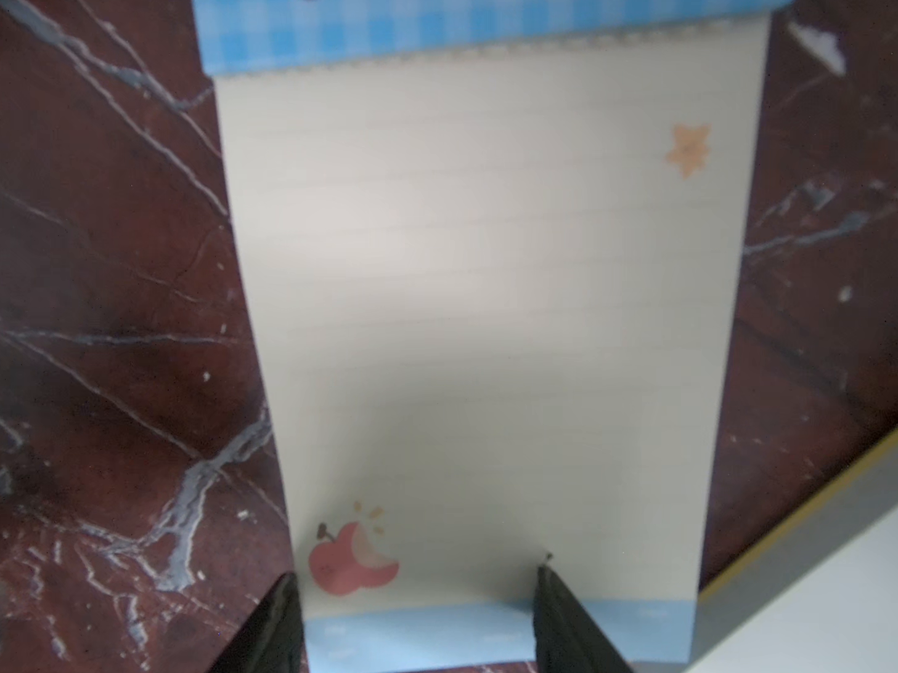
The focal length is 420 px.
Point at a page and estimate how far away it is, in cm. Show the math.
Location: (488, 213)
Endpoints: (490, 51), (548, 554)
Size in the image = sqrt((548 - 490)^2 + (554 - 51)^2) = 506 px
Actual size ≈ 9.2 cm
Distance from the camera = focal length * actual size / size in the image = 420 * 9.2 / 506 = 7.6 cm
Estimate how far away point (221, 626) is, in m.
0.120
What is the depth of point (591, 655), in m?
0.069
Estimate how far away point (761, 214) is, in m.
0.088
